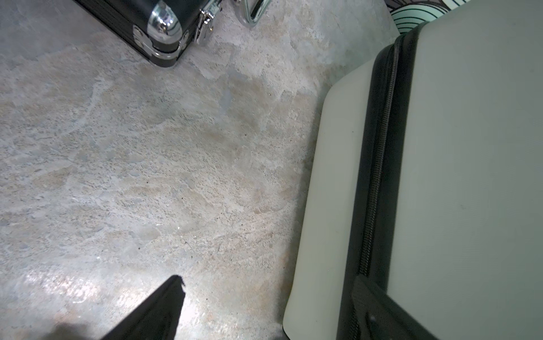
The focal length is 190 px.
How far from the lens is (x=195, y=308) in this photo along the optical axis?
188 millimetres

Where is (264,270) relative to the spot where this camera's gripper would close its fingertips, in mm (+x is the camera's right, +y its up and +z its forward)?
(-5, -59, 132)

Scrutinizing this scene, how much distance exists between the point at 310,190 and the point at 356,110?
3.77 inches

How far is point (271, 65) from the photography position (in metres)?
0.23

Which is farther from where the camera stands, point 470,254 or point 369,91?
point 369,91

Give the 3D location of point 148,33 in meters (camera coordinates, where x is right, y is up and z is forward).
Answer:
(-0.077, 0.084, 0.123)

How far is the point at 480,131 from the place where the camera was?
118mm

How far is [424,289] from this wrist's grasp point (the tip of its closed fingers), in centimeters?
10.2

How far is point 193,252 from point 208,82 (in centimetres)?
15.8

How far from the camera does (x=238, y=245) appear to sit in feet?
0.69

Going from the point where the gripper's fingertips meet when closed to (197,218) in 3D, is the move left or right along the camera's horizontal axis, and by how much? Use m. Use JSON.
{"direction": "left", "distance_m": 0.070}

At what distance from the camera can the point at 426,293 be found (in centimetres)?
11.8

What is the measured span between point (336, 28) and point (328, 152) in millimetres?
196

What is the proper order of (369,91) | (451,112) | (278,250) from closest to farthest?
1. (451,112)
2. (369,91)
3. (278,250)

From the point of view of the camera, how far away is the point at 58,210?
5.46 inches

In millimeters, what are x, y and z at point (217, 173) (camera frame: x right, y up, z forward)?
(-53, -2, 196)

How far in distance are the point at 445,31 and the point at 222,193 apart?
0.759 ft

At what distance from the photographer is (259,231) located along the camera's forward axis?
22.2 centimetres

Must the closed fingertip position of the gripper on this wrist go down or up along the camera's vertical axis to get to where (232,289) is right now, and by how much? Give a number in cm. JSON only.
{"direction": "down", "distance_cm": 7.0}

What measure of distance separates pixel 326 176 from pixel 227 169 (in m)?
0.11

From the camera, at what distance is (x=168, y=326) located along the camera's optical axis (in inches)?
3.19

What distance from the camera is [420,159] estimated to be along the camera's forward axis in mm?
137

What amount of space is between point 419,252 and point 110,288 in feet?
0.77

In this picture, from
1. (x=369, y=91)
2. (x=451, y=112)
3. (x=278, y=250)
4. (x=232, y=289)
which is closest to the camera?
(x=451, y=112)

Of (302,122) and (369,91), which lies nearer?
(369,91)

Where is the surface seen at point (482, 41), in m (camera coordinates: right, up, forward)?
(0.147, 0.084, 0.130)
